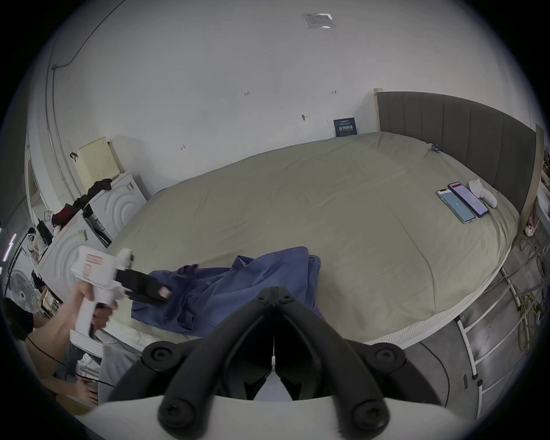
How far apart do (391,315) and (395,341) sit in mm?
44

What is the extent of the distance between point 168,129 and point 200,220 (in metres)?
1.073

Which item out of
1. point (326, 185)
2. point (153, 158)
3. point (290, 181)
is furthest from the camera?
point (153, 158)

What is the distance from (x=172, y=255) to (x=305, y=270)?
0.418m

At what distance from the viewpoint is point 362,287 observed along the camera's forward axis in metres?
0.234

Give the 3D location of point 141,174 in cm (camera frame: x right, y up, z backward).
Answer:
(-134.6, 45.7, -124.0)

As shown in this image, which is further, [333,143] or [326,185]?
[333,143]

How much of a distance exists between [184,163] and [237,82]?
0.794 m

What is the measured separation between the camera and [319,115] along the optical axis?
1.013 metres

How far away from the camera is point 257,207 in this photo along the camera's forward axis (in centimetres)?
51.2

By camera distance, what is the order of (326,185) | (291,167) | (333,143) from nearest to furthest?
1. (326,185)
2. (291,167)
3. (333,143)

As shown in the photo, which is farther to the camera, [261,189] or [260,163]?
[260,163]

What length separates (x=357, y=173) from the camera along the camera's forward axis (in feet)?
1.688

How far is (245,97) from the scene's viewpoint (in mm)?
934

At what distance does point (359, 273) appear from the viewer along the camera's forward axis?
256 millimetres

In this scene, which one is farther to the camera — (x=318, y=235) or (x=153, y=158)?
(x=153, y=158)

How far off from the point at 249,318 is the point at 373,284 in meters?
0.248

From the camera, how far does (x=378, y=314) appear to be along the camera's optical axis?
19.0 cm

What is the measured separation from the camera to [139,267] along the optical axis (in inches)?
17.21

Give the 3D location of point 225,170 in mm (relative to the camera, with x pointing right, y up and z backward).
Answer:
(-333, 333, -1016)

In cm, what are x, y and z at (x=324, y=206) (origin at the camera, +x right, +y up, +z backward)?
(13.2, 3.6, -42.6)

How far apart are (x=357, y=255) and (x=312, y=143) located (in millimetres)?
913

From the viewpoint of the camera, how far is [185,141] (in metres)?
1.099
